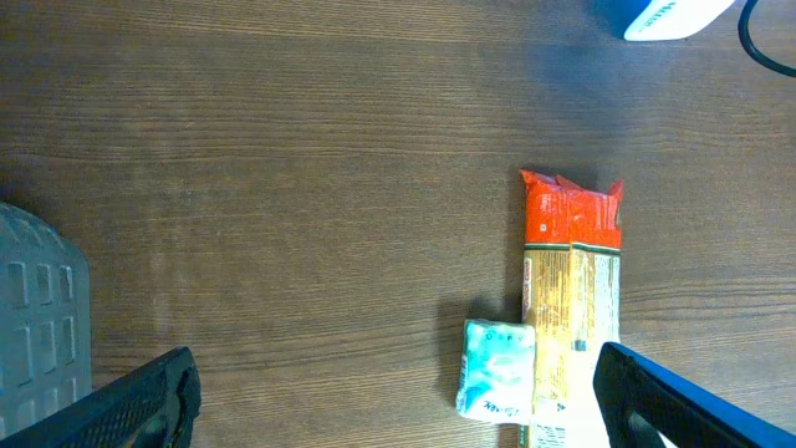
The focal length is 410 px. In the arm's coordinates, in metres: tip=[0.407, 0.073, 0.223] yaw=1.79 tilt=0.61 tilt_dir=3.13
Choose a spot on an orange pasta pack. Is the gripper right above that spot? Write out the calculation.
Orange pasta pack: pixel (573, 229)
Spot straight below the gripper: (350, 304)
Error right in the picture: about 0.179 m
Error up in the picture: about 0.063 m
Picture right, in the arm's axes = (cos(yaw), sin(yaw)) = (cos(1.79), sin(1.79)) = (-0.217, 0.976)
Picture up, in the arm's axes = (-sin(yaw), cos(yaw)) = (-0.976, -0.217)
Move = error right * picture right + error up * picture up = 0.179 * (-0.217, 0.976) + 0.063 * (-0.976, -0.217) = (-0.100, 0.161) m
Target = tip + move = (0.407, 0.073) + (-0.100, 0.161) = (0.307, 0.234) m
Length of the move = sqrt((-0.100)^2 + 0.161^2) = 0.190 m
Lined up (within 0.02 m)? 0.190 >= 0.02, so no
